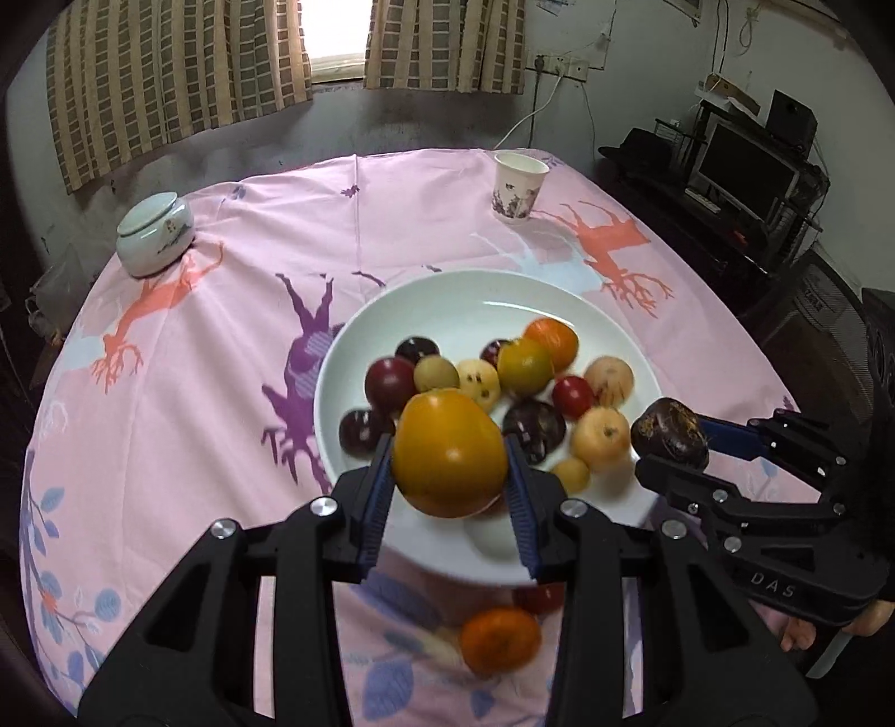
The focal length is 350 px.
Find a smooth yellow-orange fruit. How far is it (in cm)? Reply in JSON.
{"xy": [448, 455], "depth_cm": 9.5}
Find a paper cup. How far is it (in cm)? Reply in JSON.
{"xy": [520, 175], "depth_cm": 37.2}
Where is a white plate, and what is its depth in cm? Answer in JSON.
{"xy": [467, 308], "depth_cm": 30.1}
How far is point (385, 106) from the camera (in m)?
0.836
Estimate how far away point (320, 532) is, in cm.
6.6
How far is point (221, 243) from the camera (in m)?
0.372
